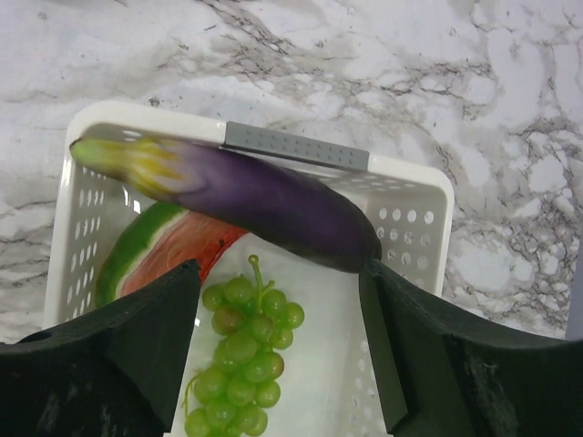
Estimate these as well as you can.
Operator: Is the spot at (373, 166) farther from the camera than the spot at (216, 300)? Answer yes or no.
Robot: no
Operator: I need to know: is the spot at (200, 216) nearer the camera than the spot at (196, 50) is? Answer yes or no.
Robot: yes
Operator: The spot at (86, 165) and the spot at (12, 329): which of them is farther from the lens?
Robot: the spot at (12, 329)
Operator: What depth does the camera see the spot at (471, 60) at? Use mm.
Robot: about 326 mm
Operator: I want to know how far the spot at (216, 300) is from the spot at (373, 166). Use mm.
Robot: about 131 mm
